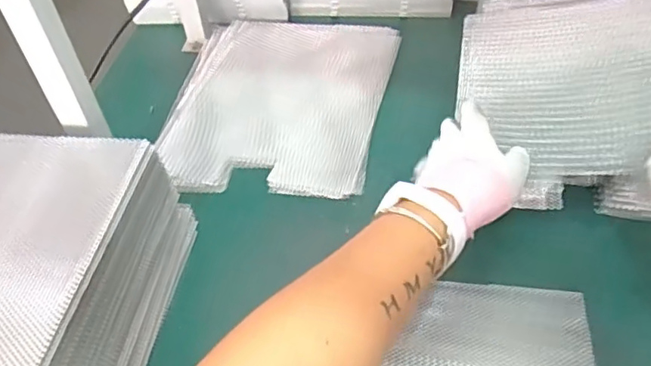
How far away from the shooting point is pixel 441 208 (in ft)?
1.316

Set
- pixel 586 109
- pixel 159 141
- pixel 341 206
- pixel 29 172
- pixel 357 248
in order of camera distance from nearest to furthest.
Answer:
pixel 357 248
pixel 29 172
pixel 586 109
pixel 341 206
pixel 159 141

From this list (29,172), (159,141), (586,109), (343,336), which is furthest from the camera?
(159,141)

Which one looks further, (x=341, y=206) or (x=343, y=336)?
(x=341, y=206)

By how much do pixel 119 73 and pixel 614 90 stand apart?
2.133ft

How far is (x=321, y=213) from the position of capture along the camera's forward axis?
63.7 centimetres

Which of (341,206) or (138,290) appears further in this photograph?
(341,206)

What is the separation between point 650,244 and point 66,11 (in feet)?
5.589

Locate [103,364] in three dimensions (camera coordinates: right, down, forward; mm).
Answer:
(-183, 149, 471)

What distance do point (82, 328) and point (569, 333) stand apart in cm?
41.8

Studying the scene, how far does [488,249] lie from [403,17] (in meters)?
0.453

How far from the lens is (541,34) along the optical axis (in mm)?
659

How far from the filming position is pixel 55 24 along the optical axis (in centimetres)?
52.0

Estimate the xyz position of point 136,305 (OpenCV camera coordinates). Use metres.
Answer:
(-0.174, 0.112, 0.526)

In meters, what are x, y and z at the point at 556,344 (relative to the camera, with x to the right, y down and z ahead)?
(0.208, 0.146, 0.517)

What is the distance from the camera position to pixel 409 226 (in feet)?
1.273

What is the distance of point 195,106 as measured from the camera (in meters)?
0.759

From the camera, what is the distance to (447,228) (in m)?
0.392

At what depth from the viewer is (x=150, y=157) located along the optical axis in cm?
54.4

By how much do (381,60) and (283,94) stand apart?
0.151 meters

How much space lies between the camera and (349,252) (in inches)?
14.45

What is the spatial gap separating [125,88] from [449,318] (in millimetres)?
555

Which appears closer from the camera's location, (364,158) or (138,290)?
(138,290)
